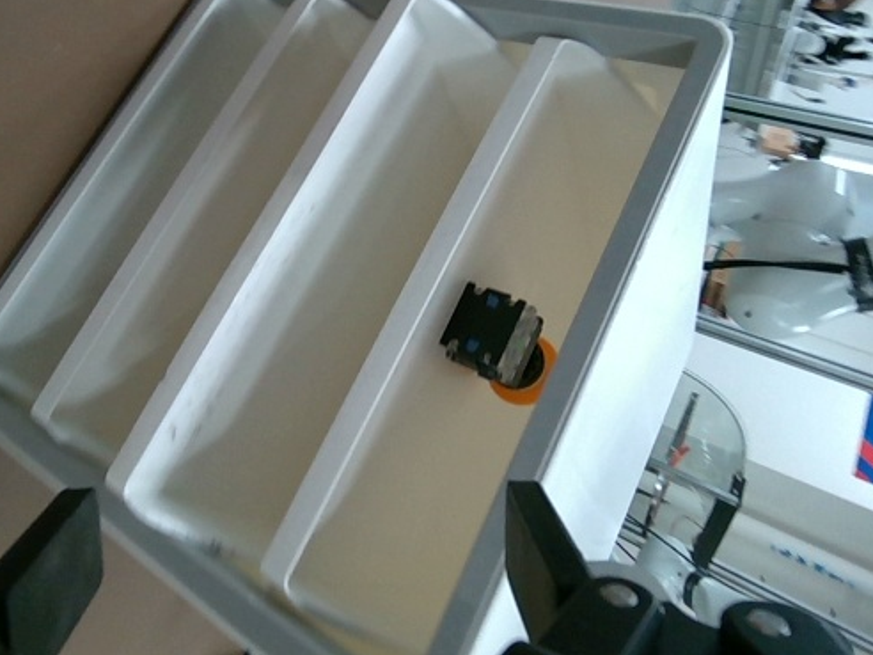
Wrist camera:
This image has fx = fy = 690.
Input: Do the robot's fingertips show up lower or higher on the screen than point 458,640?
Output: higher
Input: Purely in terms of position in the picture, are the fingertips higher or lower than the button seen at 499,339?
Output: lower
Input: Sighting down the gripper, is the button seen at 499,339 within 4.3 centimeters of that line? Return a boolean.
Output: false
